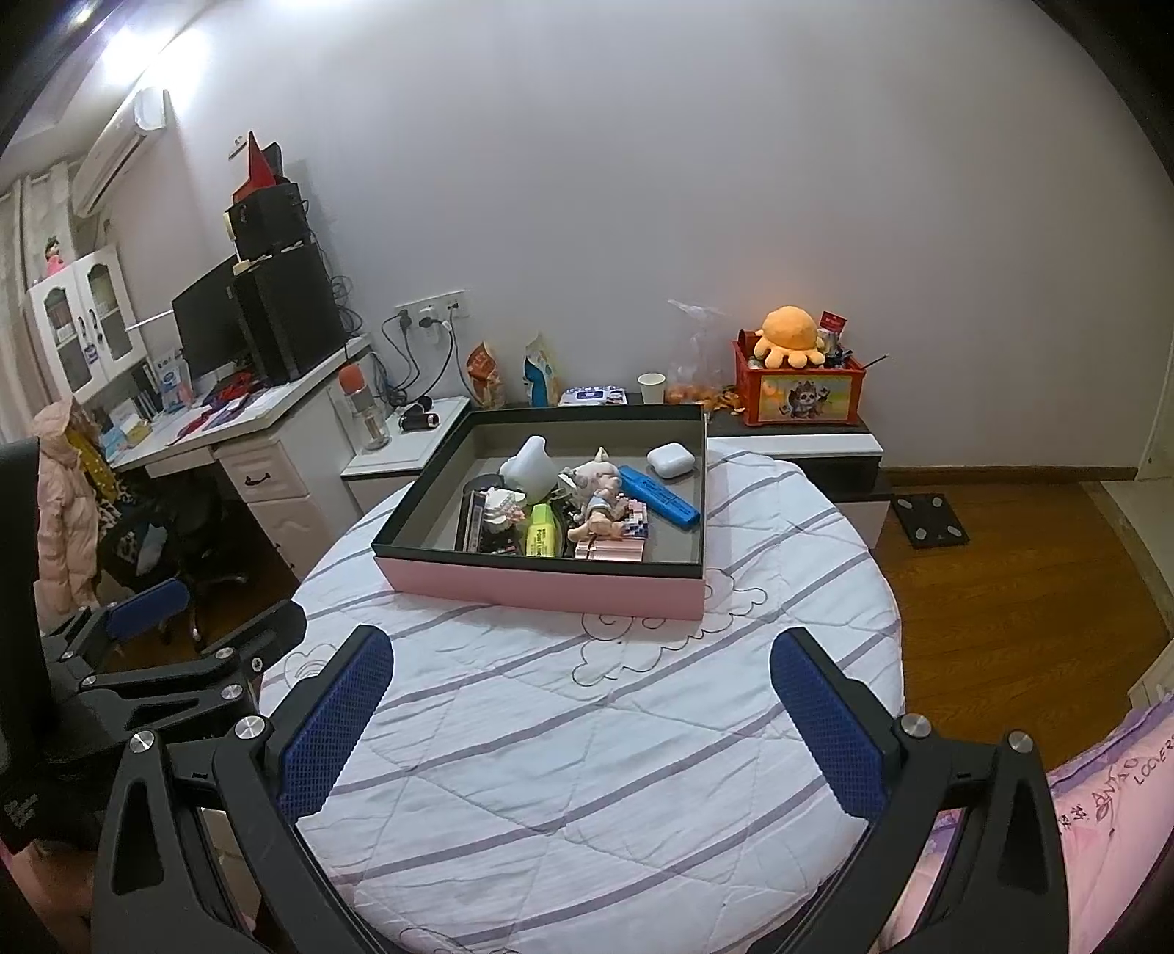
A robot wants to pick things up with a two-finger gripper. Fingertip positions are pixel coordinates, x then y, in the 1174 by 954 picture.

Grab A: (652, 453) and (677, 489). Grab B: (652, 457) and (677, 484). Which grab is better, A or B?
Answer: B

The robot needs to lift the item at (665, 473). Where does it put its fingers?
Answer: [[640, 462], [705, 472]]

